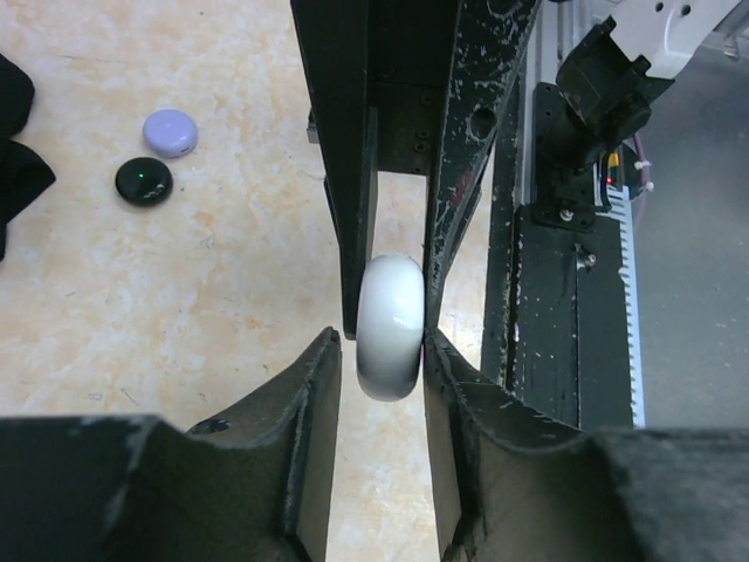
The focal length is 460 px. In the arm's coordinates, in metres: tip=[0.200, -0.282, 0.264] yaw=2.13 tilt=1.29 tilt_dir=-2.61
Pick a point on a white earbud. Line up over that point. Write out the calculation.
White earbud: pixel (391, 295)
Where the gripper would land: (383, 340)
Error right in the picture ≈ 0.002 m
Error up in the picture ≈ 0.011 m
Picture right, in the arm's axes = (cos(yaw), sin(yaw)) = (cos(2.13), sin(2.13)) = (-0.531, 0.848)
Picture up, in the arm's axes = (-sin(yaw), cos(yaw)) = (-0.848, -0.531)
Move = error right × picture right + error up × picture up = 0.002 × (-0.531, 0.848) + 0.011 × (-0.848, -0.531) = (-0.010, -0.004) m
Goal = tip + move = (0.200, -0.282) + (-0.010, -0.004) = (0.190, -0.286) m
Length of the move = √((-0.010)² + (-0.004)²) = 0.011 m
Lined up before the move (within 0.02 m)? 0.011 < 0.02, so yes
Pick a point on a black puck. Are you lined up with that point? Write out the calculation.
Black puck: pixel (144, 182)
Where the gripper would land: (383, 340)
Error right in the picture ≈ -0.197 m
Error up in the picture ≈ 0.204 m
Picture right, in the arm's axes = (cos(yaw), sin(yaw)) = (cos(2.13), sin(2.13)) = (-0.531, 0.848)
Picture up, in the arm's axes = (-sin(yaw), cos(yaw)) = (-0.848, -0.531)
Move = error right × picture right + error up × picture up = -0.197 × (-0.531, 0.848) + 0.204 × (-0.848, -0.531) = (-0.068, -0.275) m
Goal = tip + move = (0.200, -0.282) + (-0.068, -0.275) = (0.132, -0.557) m
Length of the move = √((-0.068)² + (-0.275)²) = 0.283 m
Lined up (within 0.02 m)? 0.283 ≥ 0.02, so no
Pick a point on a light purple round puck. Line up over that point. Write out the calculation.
Light purple round puck: pixel (170, 129)
Where the gripper would land: (383, 340)
Error right in the picture ≈ -0.185 m
Error up in the picture ≈ 0.264 m
Picture right, in the arm's axes = (cos(yaw), sin(yaw)) = (cos(2.13), sin(2.13)) = (-0.531, 0.848)
Picture up, in the arm's axes = (-sin(yaw), cos(yaw)) = (-0.848, -0.531)
Move = error right × picture right + error up × picture up = -0.185 × (-0.531, 0.848) + 0.264 × (-0.848, -0.531) = (-0.126, -0.297) m
Goal = tip + move = (0.200, -0.282) + (-0.126, -0.297) = (0.074, -0.579) m
Length of the move = √((-0.126)² + (-0.297)²) = 0.323 m
Lined up before the move (within 0.02 m)? 0.323 ≥ 0.02, so no
